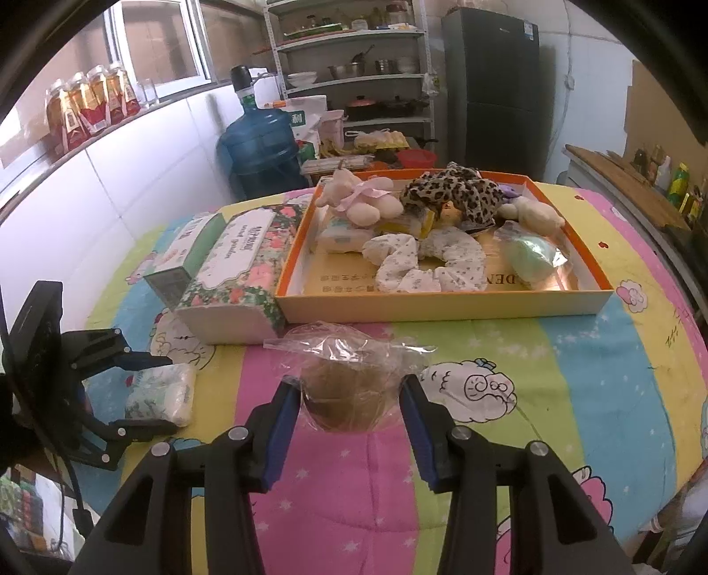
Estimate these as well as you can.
What's the camera's distance to pixel [271, 203]? Answer: 39.2 cm
Say which is more distant from the camera: the floral scrunchie at pixel [425, 261] or the orange tray at pixel [443, 302]. Answer: The floral scrunchie
Can you see whether pixel [257, 262] or pixel [358, 459] is farther from the camera? Answer: Pixel [257, 262]
Guess how far pixel [340, 401] is from the lens. Answer: 10.7 cm
Pixel [229, 313]: more than 8 cm from the lens or not? Write 1 for yes and 0 for no. Answer: 1
